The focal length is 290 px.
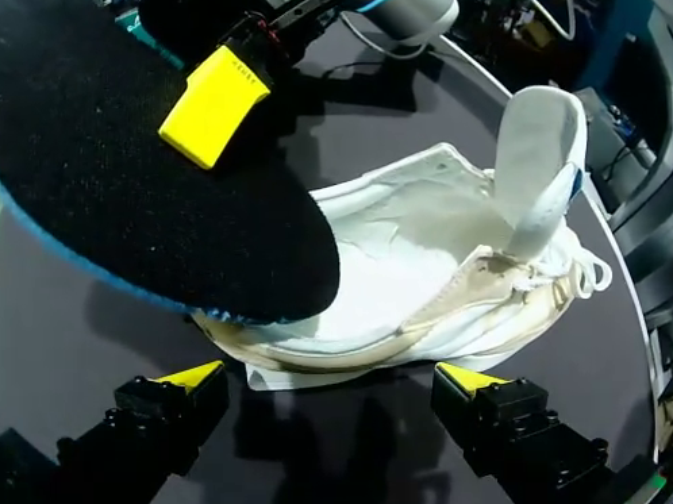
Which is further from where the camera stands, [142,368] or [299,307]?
[142,368]

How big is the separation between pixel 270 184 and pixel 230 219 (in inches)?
1.12

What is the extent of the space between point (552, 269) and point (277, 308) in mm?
131

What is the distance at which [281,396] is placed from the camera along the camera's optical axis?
0.546 feet

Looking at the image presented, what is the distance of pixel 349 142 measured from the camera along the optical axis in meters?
0.290

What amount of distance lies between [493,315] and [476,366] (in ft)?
0.186

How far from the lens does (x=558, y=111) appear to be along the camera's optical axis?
7.1cm

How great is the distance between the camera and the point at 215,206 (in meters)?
0.075

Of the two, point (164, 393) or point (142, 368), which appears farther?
point (142, 368)

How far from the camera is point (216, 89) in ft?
0.245

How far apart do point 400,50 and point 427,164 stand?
521mm

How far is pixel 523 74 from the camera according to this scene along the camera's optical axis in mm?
2142

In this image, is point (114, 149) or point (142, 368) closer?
point (114, 149)

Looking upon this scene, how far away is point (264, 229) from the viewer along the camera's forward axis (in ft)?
0.290

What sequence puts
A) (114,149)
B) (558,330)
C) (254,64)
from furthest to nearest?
(558,330)
(254,64)
(114,149)

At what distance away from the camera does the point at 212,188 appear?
7.6 centimetres

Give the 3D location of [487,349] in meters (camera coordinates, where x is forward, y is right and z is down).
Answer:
(0.145, 0.089, 0.057)

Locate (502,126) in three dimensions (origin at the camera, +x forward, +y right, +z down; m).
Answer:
(0.104, 0.074, -0.058)

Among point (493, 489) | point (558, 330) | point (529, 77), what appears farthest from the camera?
point (529, 77)

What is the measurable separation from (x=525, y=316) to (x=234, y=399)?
19.5 centimetres

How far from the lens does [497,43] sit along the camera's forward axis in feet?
6.547

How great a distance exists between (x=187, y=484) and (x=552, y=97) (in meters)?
0.287

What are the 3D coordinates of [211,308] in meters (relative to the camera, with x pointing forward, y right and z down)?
(0.060, -0.029, 0.013)
